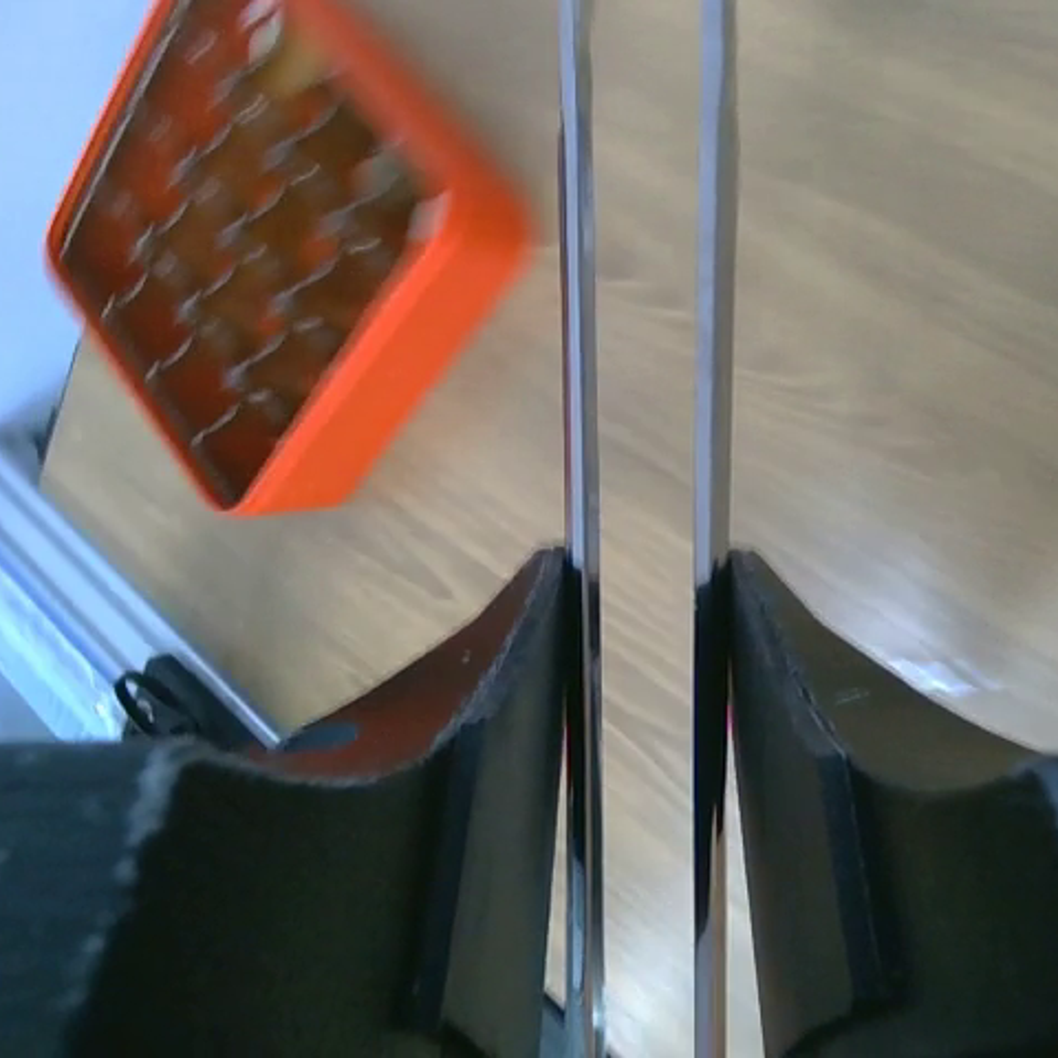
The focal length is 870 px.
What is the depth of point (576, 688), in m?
0.13
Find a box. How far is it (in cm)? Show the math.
Position in the image: (287, 243)
Opposite edges: (137, 402), (400, 56)
Size in the image = √((400 − 137)² + (402 − 56)²) = 435 px
Real size ≈ 21.0 cm
Distance = focal length × real size / size in the image = 870 × 21.0 / 435 = 42.0 cm
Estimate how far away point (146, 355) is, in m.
0.43
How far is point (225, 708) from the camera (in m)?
0.46
